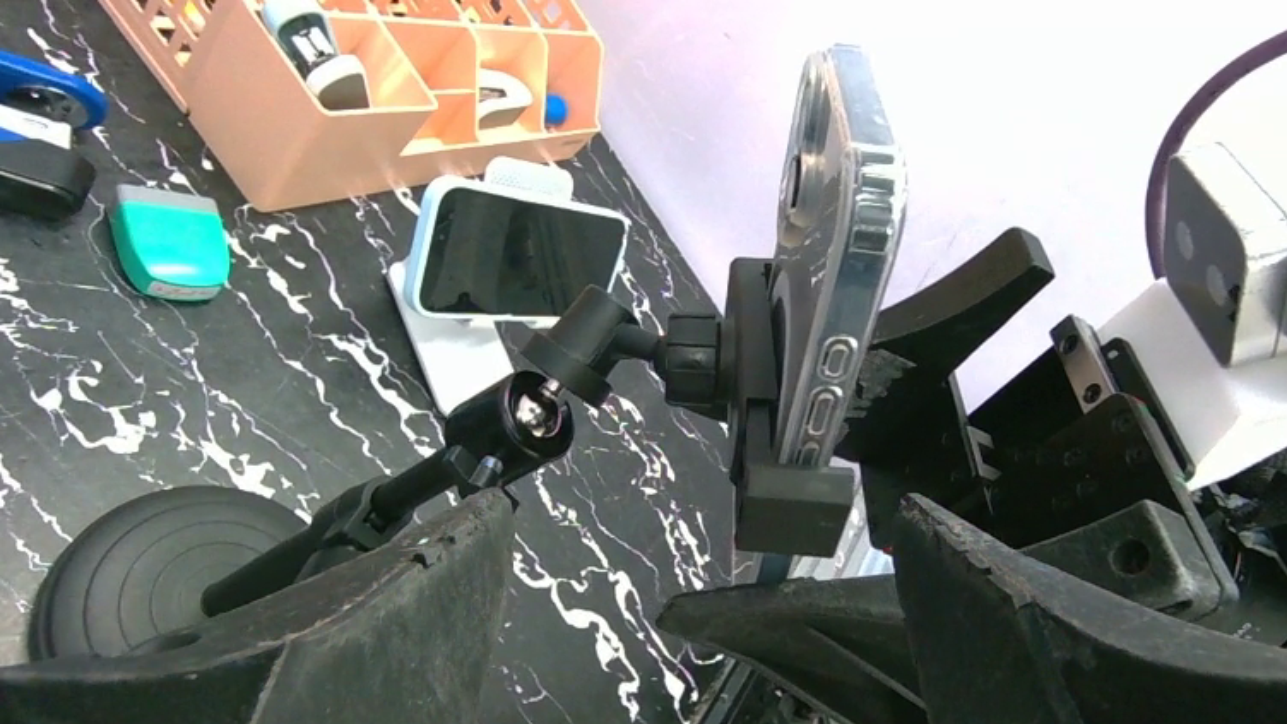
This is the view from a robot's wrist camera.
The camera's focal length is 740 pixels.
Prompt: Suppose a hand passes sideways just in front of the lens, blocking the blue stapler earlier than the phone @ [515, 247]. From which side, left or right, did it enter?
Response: Left.

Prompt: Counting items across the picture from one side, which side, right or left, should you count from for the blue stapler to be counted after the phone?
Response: Right.

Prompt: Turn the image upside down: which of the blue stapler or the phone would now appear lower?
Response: The blue stapler.

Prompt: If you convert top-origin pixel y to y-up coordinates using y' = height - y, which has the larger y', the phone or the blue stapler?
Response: The blue stapler.

